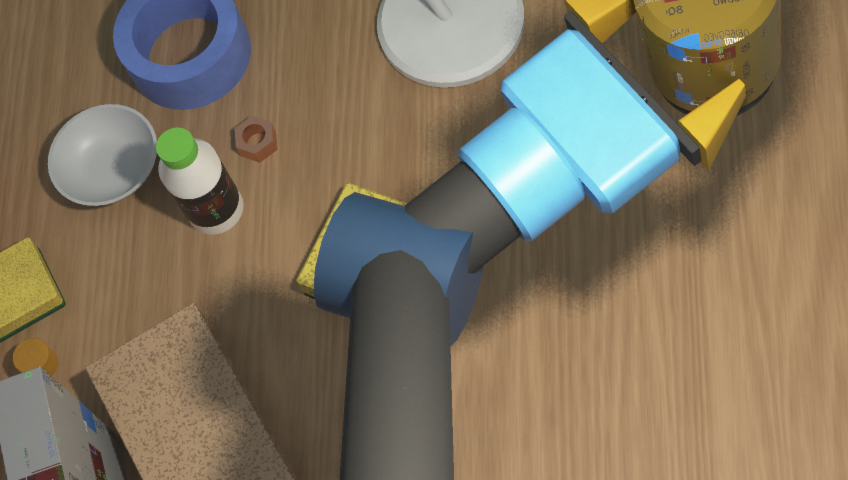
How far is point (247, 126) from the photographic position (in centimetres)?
133.3

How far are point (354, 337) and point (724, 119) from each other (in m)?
0.255

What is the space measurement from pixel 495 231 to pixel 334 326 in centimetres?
35.9

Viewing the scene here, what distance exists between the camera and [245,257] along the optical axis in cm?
130.2

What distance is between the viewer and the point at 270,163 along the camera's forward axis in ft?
4.378

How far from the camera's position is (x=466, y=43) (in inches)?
52.45

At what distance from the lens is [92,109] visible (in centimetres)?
135.2

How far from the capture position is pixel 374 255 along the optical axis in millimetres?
920

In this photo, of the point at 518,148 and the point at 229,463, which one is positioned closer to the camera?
the point at 518,148

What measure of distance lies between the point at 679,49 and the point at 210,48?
0.540 m

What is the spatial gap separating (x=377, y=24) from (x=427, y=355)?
57.7 centimetres

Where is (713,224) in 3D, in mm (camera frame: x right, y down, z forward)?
(230, -12, 1251)

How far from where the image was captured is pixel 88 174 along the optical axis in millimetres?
1352

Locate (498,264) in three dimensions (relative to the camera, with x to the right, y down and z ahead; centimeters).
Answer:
(6.0, 2.0, 126.5)

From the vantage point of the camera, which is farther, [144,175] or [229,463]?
[144,175]

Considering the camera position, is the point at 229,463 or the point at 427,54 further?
the point at 427,54

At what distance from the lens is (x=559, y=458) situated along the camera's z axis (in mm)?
1193
